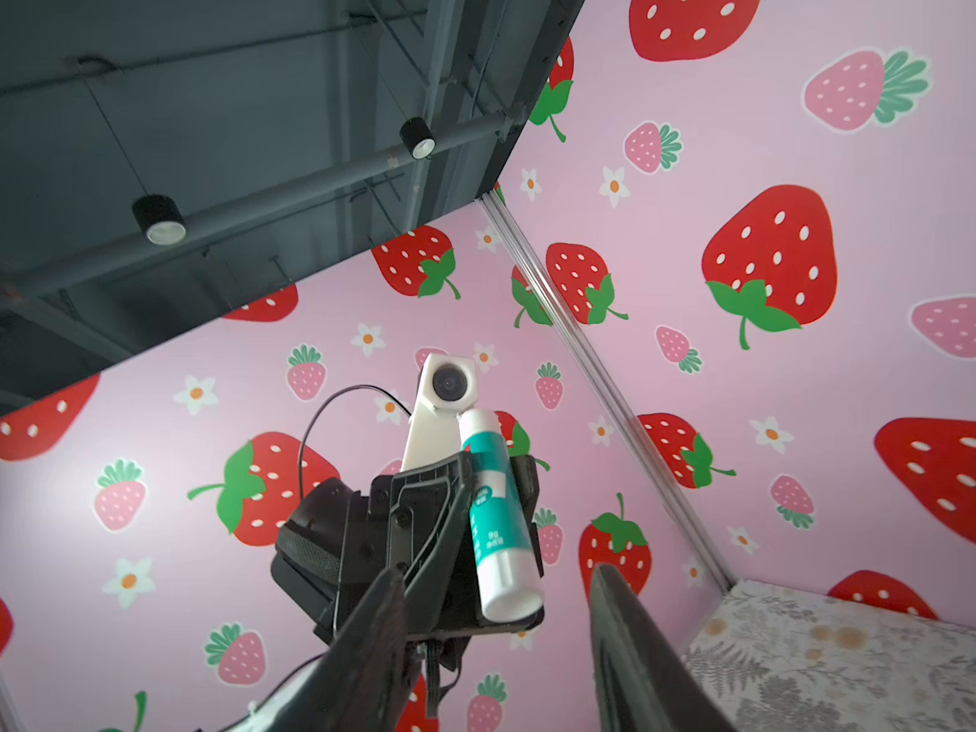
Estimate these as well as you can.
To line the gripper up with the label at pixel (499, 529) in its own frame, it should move 0.1 centimeters right and 2.9 centimeters down.
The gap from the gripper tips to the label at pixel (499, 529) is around 5.2 centimeters.
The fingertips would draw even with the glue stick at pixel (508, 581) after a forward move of 2.6 centimeters.
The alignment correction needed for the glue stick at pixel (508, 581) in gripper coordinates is 0.4 centimeters right and 3.1 centimeters down.
